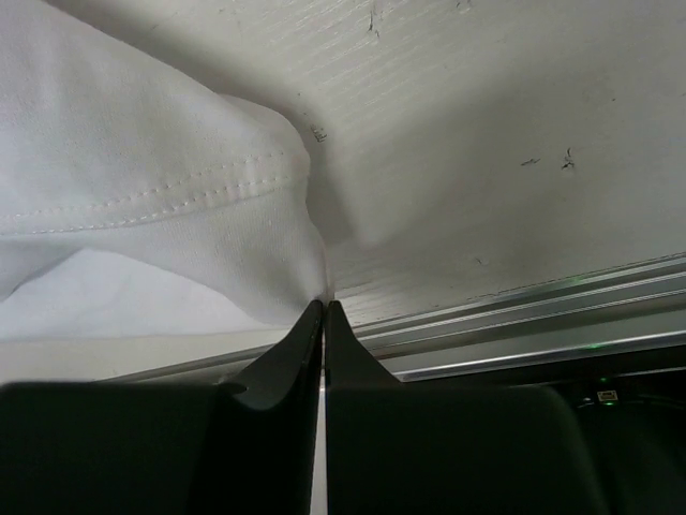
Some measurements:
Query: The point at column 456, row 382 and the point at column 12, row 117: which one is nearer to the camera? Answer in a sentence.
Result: Depth-wise, of the point at column 456, row 382 and the point at column 12, row 117, the nearer is the point at column 12, row 117.
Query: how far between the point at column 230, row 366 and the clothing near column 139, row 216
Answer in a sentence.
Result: Between the point at column 230, row 366 and the clothing near column 139, row 216, the distance is 13.6 cm.
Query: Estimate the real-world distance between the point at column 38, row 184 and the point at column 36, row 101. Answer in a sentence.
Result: The actual distance between the point at column 38, row 184 and the point at column 36, row 101 is close to 3.1 cm.
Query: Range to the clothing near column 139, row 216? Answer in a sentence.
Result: The camera sees the clothing near column 139, row 216 at a depth of 13.5 cm.
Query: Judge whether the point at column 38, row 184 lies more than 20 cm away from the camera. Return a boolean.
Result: False
